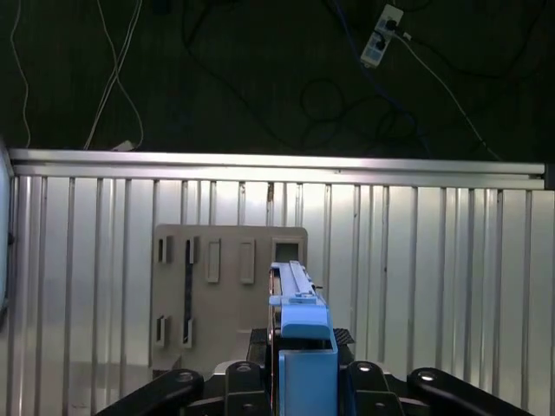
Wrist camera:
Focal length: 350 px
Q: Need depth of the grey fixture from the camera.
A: 46.5 cm.
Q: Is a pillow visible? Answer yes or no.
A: No.
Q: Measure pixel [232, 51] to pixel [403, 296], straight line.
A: 115.4 cm.
